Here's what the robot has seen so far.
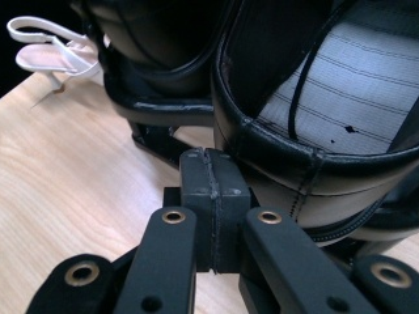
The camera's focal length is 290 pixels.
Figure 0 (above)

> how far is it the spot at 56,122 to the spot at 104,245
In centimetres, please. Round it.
I'd say 20cm.
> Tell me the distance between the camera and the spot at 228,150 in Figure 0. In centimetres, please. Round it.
Somewhere near 11cm.
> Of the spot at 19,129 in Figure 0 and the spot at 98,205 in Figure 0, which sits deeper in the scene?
That would be the spot at 19,129 in Figure 0.
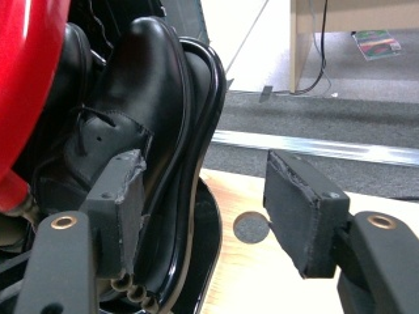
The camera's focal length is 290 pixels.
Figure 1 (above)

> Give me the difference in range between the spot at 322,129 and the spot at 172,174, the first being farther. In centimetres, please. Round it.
Close to 111cm.
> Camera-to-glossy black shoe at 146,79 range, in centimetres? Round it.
Around 25cm.
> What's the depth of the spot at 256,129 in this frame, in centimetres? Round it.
That's 146cm.
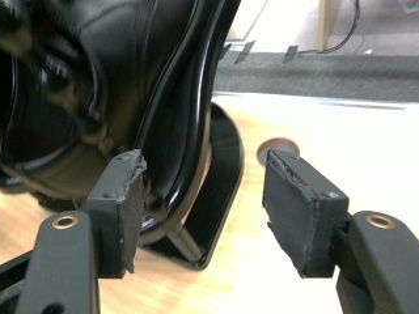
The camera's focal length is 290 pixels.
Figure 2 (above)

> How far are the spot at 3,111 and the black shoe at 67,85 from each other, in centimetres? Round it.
That's roughly 17cm.
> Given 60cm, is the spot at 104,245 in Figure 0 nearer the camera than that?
yes
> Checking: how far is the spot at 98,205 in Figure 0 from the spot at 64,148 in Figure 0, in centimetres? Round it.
It comes to 10cm.
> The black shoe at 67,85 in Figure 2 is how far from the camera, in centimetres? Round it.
Estimated at 12cm.
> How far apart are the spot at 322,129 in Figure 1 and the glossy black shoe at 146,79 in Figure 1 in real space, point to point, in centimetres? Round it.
Around 126cm.
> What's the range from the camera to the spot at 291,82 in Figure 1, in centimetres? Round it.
Approximately 158cm.
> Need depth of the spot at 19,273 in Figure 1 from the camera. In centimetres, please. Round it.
It's 6cm away.
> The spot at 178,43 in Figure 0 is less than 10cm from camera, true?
no
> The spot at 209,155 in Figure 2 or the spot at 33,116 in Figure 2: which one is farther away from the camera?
the spot at 209,155 in Figure 2
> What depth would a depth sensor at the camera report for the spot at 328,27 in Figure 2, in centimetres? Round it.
Maybe 149cm.
